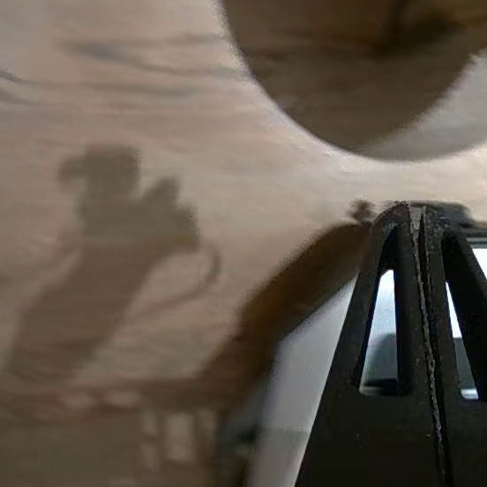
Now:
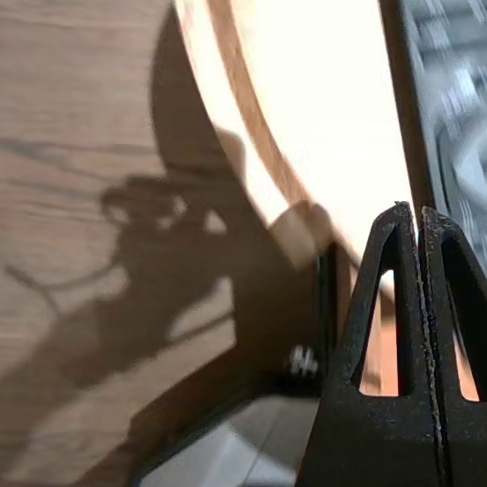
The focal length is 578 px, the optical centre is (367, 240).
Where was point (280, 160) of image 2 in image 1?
out of view
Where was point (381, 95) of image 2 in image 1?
out of view
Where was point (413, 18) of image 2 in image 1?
out of view
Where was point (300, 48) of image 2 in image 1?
out of view
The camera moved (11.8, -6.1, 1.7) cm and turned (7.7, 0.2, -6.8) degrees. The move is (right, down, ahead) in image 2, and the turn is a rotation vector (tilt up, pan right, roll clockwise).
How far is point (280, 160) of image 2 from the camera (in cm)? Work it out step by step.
Match in image 1: out of view, so can't triangulate
Depth by eye ≈ 20.6 cm
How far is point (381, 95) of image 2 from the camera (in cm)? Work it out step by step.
Match in image 1: out of view, so can't triangulate
Depth by eye ≈ 21.0 cm
